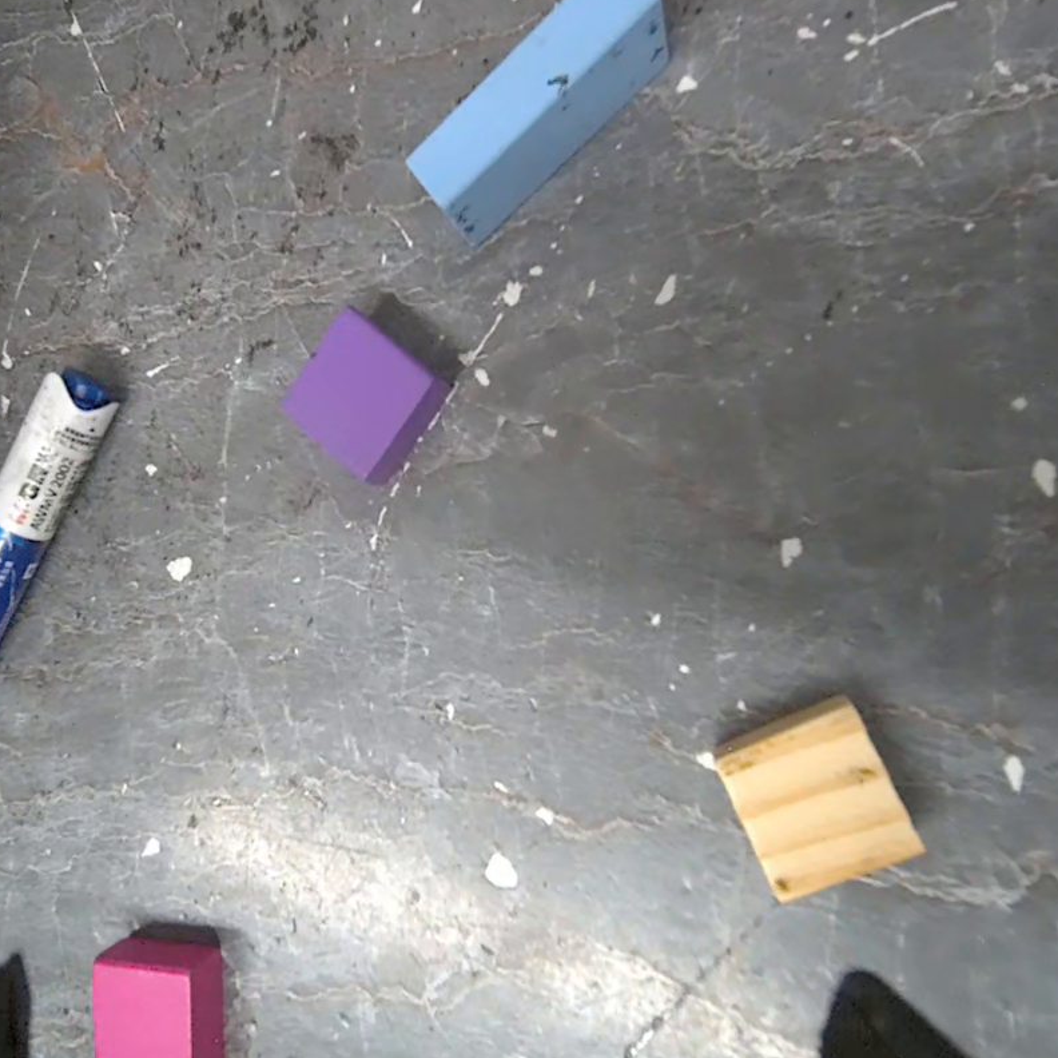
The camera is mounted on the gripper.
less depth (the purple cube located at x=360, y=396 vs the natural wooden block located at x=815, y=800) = The natural wooden block
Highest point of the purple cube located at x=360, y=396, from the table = 15 mm
